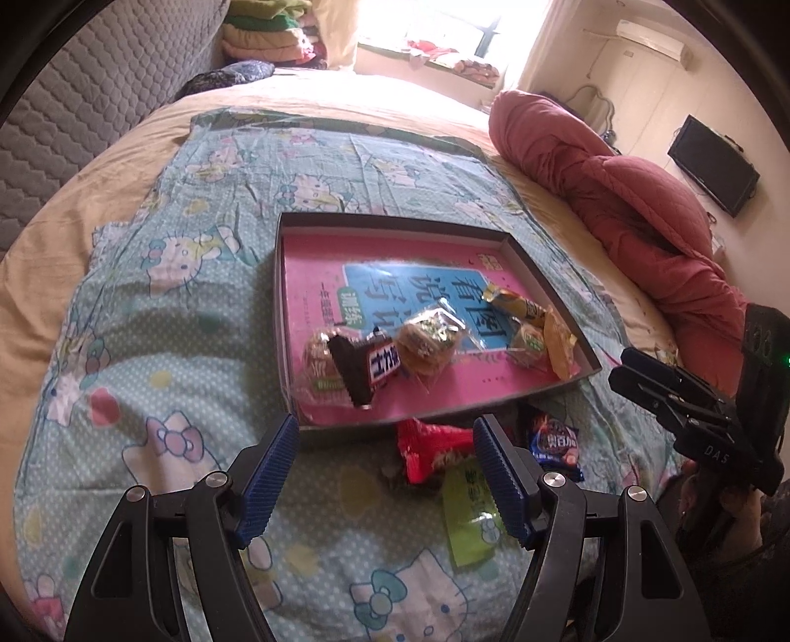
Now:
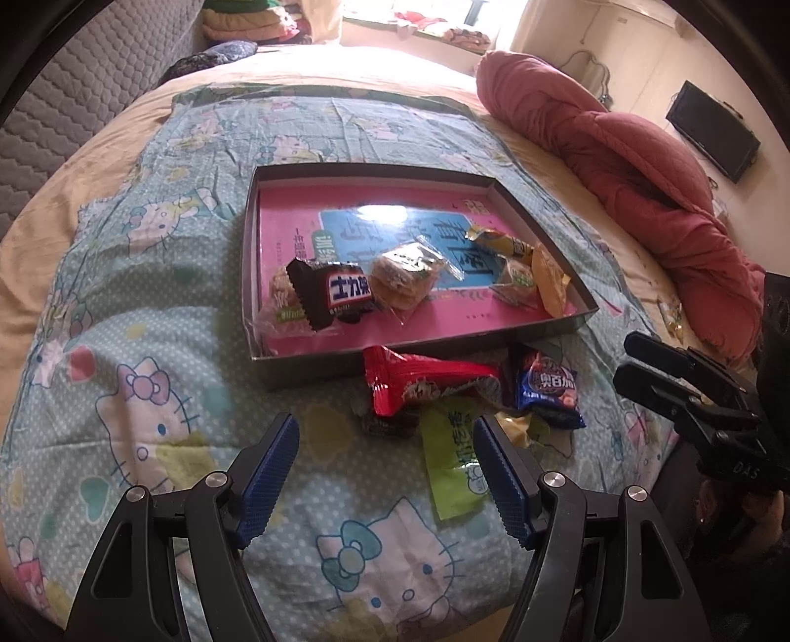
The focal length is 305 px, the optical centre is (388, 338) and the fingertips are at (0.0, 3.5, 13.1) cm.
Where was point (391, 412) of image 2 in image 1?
[421, 479]
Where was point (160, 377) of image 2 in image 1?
[192, 433]
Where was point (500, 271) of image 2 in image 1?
[513, 333]
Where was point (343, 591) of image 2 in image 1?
[373, 629]
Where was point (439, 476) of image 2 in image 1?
[456, 529]
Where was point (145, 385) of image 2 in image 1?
[177, 441]
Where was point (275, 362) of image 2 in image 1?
[314, 431]
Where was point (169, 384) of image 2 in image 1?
[202, 442]
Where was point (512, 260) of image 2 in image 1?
[525, 323]
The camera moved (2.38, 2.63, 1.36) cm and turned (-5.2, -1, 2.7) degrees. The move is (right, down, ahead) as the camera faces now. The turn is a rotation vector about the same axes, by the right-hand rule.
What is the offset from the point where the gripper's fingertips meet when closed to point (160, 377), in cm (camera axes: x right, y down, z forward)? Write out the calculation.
In image 1: (192, 433)
Lens distortion: too large to triangulate
Depth by eye ≈ 14.7 cm
Right of the camera ≈ -14.0 cm
Down from the camera ≈ 2.3 cm
Offset = (right, down, depth) - fingertips = (-14.0, 2.3, 14.7) - (0.0, 3.5, 13.1) = (-14.0, -1.2, 1.6) cm
Would the fingertips close on that exact spot? no
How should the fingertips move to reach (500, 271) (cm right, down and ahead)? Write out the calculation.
In image 1: (513, 333)
Lens distortion: too large to triangulate
Depth by eye ≈ 28.5 cm
Right of the camera ≈ 11.1 cm
Down from the camera ≈ -6.7 cm
Offset = (right, down, depth) - fingertips = (11.1, -6.7, 28.5) - (0.0, 3.5, 13.1) = (11.1, -10.2, 15.4) cm
Would the fingertips close on that exact spot? no
